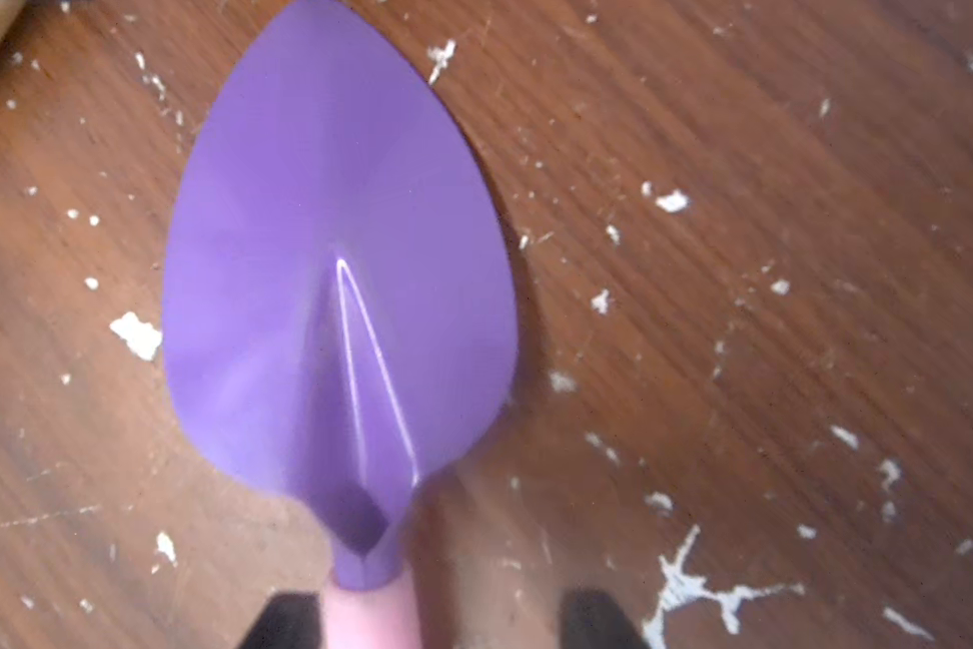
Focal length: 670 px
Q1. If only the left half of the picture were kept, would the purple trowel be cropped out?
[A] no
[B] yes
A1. [A]

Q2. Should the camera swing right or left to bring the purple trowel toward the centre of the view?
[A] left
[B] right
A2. [A]

